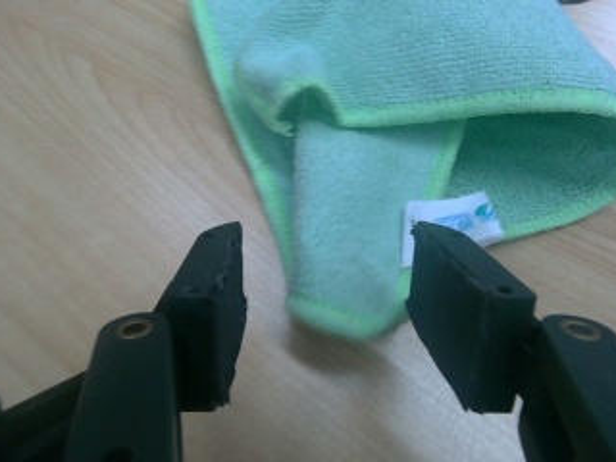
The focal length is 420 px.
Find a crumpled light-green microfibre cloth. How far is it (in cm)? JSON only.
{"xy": [422, 87], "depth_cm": 14.3}
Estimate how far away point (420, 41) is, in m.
0.144
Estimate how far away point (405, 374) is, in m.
0.134
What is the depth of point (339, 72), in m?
0.157
